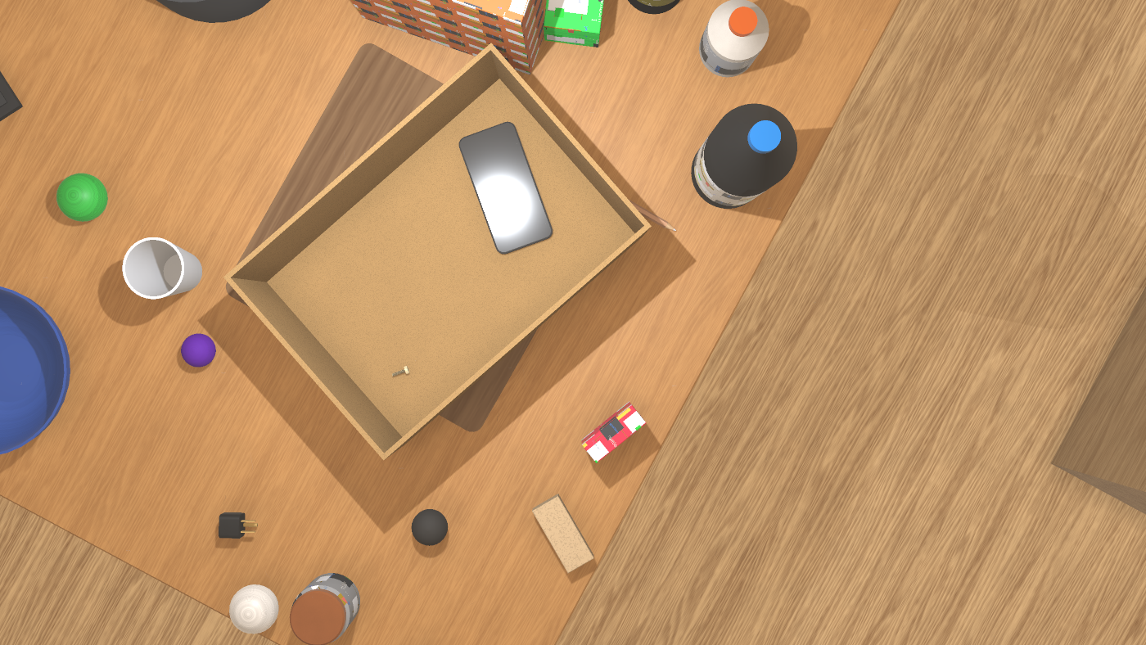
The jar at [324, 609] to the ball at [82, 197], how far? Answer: approx. 55 centimetres
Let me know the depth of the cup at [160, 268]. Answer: approx. 157 centimetres
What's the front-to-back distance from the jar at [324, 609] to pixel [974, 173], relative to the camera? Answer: approx. 102 centimetres
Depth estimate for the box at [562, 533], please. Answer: approx. 156 centimetres
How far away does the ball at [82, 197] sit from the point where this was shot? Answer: approx. 153 centimetres
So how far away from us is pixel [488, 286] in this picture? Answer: approx. 158 centimetres
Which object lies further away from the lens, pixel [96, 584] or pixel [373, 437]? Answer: pixel [96, 584]
